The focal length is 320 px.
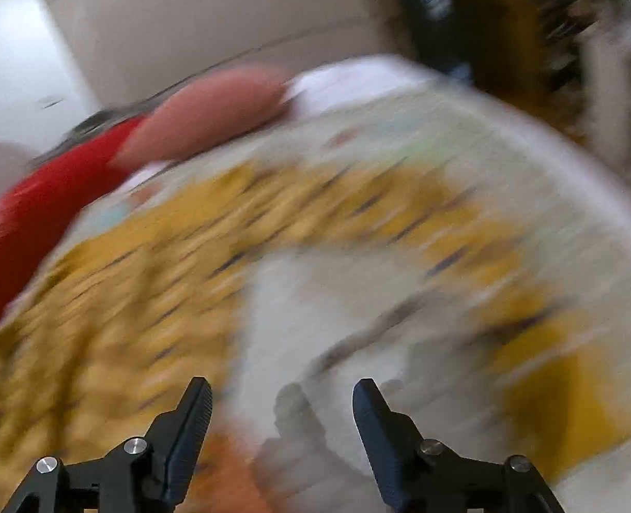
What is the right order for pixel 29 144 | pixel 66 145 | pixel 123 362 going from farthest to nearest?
pixel 29 144 > pixel 66 145 > pixel 123 362

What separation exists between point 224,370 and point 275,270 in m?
0.093

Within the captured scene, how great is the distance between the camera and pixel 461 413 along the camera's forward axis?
0.129 m

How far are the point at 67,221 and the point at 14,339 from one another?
392 mm

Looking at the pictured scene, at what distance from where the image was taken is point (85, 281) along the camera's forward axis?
0.324m

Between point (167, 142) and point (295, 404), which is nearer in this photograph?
point (295, 404)

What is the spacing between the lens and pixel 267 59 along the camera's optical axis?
181.9 cm

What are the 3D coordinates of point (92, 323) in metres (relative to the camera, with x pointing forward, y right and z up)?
(0.247, -0.215, -0.059)

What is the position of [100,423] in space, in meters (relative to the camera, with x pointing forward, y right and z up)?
(0.157, -0.146, -0.111)

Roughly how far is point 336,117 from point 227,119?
0.742ft

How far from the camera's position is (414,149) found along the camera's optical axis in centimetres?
35.5

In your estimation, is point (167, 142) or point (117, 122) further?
point (117, 122)

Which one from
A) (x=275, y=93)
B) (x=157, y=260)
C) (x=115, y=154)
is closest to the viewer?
(x=157, y=260)

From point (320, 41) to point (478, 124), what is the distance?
6.120 feet

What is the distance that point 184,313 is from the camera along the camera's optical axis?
0.721 ft

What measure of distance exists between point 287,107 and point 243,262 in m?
0.645

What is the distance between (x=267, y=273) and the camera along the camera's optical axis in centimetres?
25.2

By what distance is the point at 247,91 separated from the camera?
57.2 cm

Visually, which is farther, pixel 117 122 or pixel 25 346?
pixel 117 122

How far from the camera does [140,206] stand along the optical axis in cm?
51.4

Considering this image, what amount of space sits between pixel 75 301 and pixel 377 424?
0.357 metres

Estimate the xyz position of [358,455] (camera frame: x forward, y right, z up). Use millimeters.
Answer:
(128, 23, -93)

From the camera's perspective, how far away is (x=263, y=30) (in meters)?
1.681
